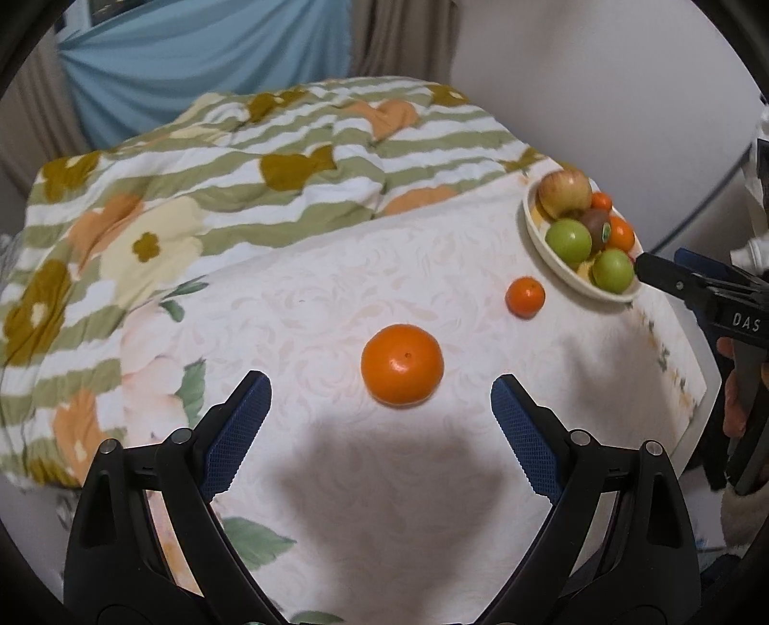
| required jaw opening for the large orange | 5.6 centimeters. |
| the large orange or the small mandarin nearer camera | The large orange. |
